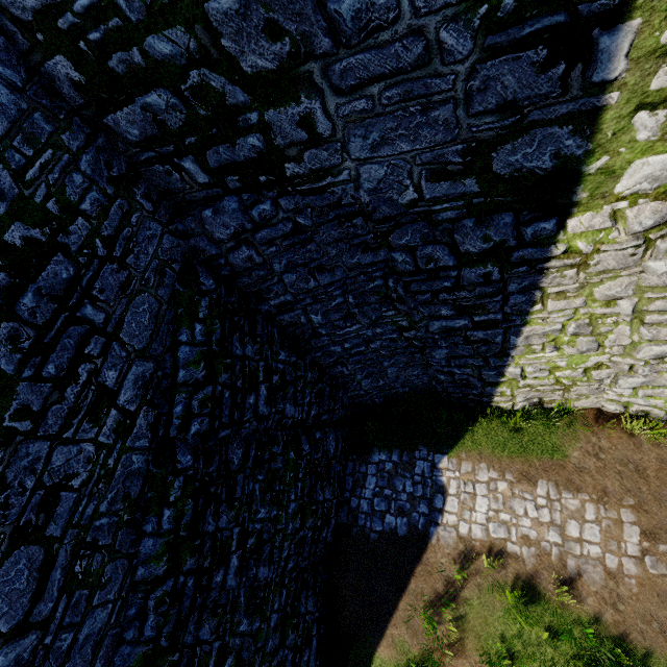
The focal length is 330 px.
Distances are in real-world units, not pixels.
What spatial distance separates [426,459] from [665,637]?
5.03 m

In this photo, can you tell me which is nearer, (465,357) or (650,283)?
(650,283)

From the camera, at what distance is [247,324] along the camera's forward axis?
6.71 m

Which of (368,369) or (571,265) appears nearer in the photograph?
(571,265)

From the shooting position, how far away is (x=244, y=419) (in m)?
6.49

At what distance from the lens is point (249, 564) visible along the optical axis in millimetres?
6645

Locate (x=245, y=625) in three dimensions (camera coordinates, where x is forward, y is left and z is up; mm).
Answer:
(6457, 1705, -5660)

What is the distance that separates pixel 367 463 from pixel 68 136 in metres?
9.12

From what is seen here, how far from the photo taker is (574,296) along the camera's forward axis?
5.49 m

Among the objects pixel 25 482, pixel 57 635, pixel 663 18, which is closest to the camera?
pixel 663 18

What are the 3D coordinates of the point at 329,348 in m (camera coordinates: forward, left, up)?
(7.87, 0.09, -0.36)

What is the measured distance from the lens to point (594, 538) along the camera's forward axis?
22.8 feet

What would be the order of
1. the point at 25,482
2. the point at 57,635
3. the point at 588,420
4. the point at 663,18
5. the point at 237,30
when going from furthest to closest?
1. the point at 588,420
2. the point at 57,635
3. the point at 25,482
4. the point at 237,30
5. the point at 663,18

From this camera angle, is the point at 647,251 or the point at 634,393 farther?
the point at 634,393

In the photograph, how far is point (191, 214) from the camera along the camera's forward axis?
18.9 ft

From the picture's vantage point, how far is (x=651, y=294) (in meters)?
4.99

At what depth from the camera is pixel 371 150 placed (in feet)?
13.8

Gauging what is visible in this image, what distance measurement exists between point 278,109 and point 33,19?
8.74 ft

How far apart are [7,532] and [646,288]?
8985mm

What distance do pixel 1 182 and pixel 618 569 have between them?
11.7 meters

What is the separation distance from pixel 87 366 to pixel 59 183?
7.83 feet

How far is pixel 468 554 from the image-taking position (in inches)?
300

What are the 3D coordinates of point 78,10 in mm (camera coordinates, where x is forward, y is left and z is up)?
(3400, 2598, 3289)
